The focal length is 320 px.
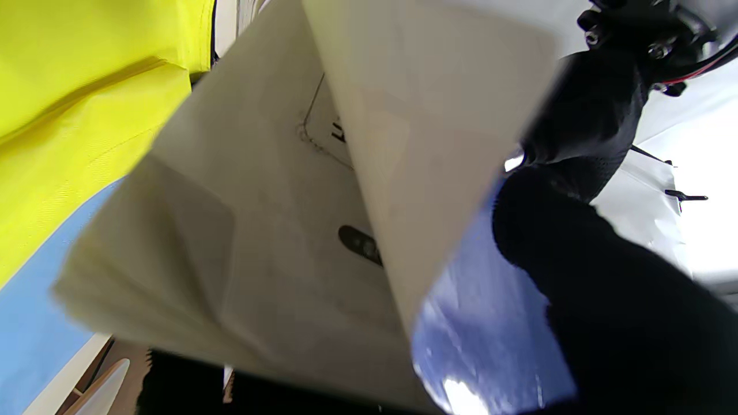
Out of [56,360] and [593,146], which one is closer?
[593,146]

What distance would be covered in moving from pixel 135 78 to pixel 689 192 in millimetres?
1341

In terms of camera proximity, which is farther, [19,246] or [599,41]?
[599,41]

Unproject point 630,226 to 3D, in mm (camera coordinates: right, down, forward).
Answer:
(710, 52, 803)

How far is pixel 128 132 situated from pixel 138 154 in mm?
20

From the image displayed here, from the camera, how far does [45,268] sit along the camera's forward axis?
0.620ft

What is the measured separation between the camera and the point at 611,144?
0.160 m

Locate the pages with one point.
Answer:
(242,230)

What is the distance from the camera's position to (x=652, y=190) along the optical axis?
899mm

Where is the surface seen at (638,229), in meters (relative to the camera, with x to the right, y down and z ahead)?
(0.736, 0.058, 0.808)

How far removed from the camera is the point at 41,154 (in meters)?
0.145

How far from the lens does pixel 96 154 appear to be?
0.584 feet

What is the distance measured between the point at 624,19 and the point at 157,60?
28.4 cm

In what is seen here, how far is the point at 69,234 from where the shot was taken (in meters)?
0.188

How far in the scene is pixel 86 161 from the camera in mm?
173

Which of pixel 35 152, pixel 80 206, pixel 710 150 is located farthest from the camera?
pixel 710 150

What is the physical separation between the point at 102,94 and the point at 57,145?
0.035 meters

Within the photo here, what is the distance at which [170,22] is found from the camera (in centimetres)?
19.5
